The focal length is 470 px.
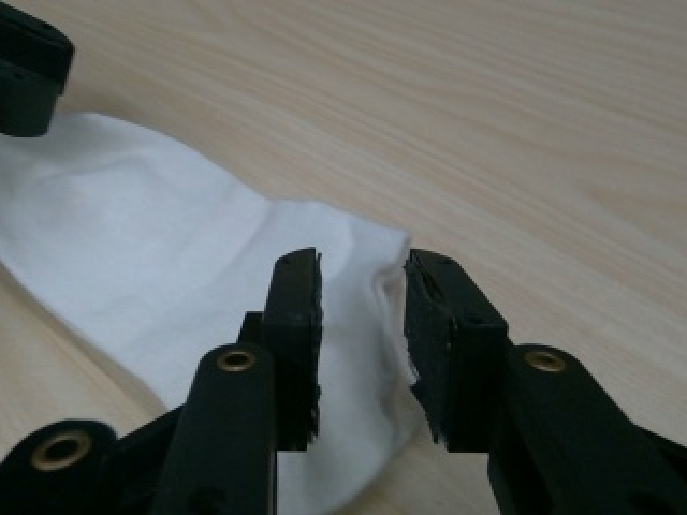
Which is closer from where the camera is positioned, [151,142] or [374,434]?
[374,434]

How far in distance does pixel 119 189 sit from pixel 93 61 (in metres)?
0.115

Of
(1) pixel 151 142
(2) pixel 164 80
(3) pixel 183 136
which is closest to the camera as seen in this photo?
(1) pixel 151 142

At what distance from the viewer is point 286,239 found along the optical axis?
0.165 meters

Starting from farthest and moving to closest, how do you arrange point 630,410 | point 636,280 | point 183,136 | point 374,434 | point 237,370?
1. point 183,136
2. point 636,280
3. point 630,410
4. point 374,434
5. point 237,370

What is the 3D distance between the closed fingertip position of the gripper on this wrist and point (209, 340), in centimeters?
5.8

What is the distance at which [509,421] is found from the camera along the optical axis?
0.229 ft

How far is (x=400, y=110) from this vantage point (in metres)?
0.213

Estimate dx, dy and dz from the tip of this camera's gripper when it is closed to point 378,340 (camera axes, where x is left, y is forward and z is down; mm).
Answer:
(-6, 18, 15)

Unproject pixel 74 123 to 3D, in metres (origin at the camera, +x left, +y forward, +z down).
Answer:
(0.110, 0.184, -0.055)

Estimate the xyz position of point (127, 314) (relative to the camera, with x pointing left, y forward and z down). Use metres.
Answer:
(0.073, 0.154, 0.019)

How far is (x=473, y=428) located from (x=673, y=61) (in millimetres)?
234

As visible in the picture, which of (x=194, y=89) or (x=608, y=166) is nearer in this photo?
(x=608, y=166)

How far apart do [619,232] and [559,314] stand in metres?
0.044

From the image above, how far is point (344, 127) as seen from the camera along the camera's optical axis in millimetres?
208

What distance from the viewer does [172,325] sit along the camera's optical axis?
15.0 centimetres

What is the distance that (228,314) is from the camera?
150 mm

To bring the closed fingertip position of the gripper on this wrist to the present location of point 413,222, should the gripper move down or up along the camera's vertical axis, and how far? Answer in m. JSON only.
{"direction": "up", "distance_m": 0.022}

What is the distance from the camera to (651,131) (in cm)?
20.2

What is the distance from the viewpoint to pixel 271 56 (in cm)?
23.7

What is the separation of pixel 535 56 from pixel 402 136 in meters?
0.086

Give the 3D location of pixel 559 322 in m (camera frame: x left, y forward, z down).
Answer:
(-0.071, 0.156, 0.022)

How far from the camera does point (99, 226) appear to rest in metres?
0.167

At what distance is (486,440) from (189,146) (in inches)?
6.96

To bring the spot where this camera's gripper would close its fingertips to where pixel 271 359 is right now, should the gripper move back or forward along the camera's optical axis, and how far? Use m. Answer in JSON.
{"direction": "back", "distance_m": 0.044}

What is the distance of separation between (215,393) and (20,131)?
0.159 meters
